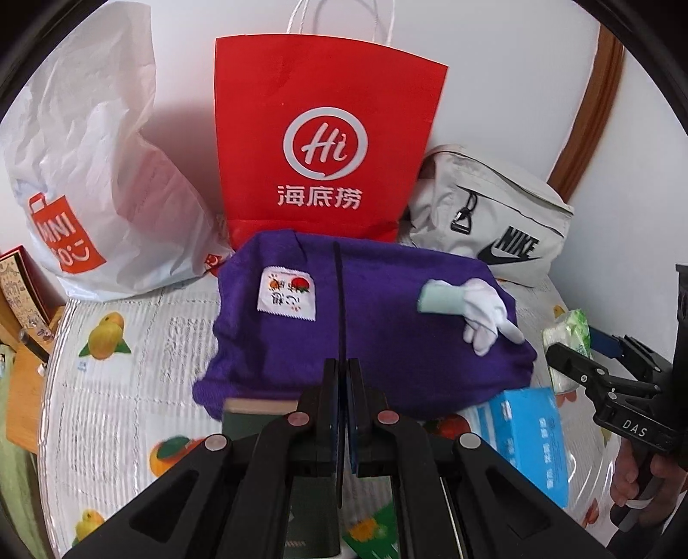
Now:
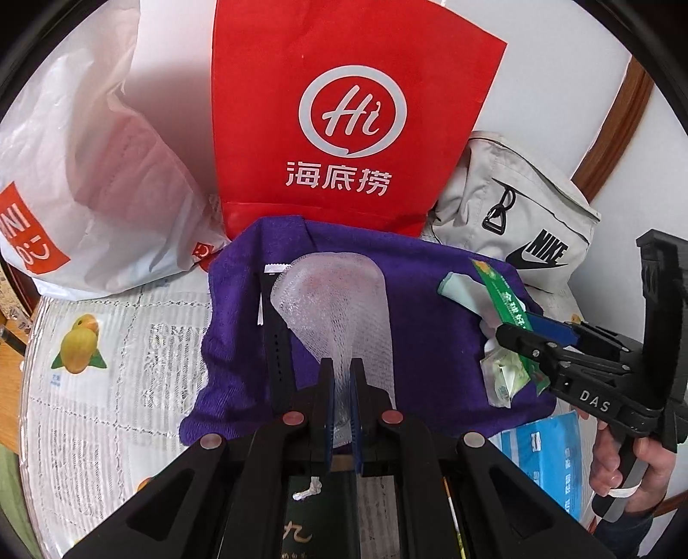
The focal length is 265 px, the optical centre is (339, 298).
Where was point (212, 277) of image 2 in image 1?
[220, 278]
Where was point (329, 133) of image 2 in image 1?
[308, 162]
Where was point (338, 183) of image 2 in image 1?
[319, 201]
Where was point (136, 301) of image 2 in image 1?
[157, 300]
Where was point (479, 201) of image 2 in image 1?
[446, 207]
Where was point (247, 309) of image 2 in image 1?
[249, 302]
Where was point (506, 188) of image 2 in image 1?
[470, 193]
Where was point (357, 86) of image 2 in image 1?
[326, 123]
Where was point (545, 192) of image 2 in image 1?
[509, 193]
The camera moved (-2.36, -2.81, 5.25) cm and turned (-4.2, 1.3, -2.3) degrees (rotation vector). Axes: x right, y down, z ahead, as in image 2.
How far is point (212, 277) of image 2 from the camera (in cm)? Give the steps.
Match in image 1: (220, 278)
Lens distortion: too large to triangulate
Depth by eye ≈ 20.2 cm
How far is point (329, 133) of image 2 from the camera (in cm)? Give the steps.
Match in image 1: (308, 162)
Lens distortion: too large to triangulate
Depth by eye ≈ 18.1 cm
